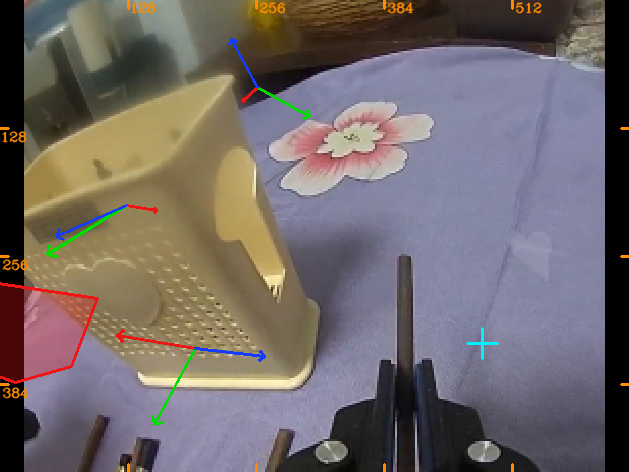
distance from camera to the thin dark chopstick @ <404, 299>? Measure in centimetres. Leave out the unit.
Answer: 14.1
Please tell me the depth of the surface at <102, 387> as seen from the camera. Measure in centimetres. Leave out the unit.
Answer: 26.6
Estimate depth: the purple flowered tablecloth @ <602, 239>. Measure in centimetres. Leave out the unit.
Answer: 22.2
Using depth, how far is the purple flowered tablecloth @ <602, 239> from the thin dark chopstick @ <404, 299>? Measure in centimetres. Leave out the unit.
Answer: 17.8
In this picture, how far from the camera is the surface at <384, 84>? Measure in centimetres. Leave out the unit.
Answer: 45.9
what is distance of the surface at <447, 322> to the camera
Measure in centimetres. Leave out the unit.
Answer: 22.1
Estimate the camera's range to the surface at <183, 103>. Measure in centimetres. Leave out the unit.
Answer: 17.8
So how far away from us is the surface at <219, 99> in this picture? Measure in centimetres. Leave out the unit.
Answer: 15.1
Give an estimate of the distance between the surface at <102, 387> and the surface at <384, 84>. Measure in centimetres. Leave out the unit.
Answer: 42.4
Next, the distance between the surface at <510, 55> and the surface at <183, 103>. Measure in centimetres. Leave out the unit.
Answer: 42.3
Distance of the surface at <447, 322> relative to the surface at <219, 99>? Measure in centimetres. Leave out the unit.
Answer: 16.8
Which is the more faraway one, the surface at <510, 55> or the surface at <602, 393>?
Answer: surface at <510, 55>
